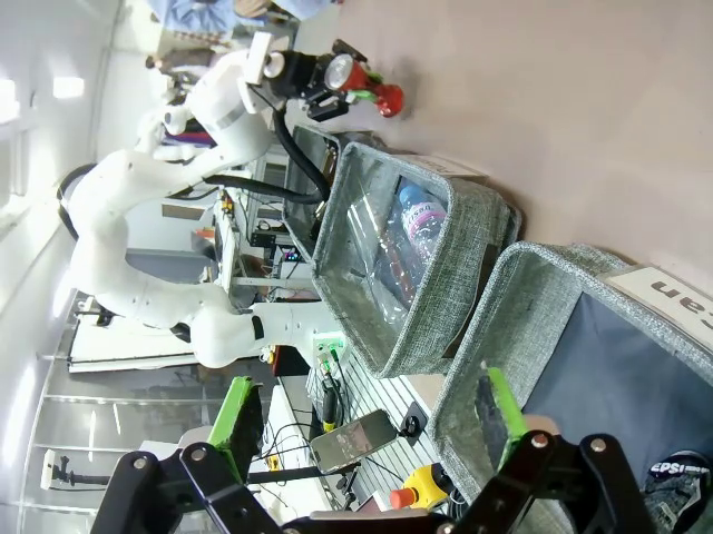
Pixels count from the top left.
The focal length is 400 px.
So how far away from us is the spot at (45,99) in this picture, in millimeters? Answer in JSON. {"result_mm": 2642}
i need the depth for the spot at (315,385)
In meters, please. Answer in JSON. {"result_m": 1.188}
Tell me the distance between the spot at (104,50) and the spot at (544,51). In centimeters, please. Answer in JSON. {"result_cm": 543.8}
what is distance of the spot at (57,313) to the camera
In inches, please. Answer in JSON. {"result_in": 140.0}
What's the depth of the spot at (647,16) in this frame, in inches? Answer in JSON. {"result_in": 9.3}
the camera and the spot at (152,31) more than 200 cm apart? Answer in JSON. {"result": true}
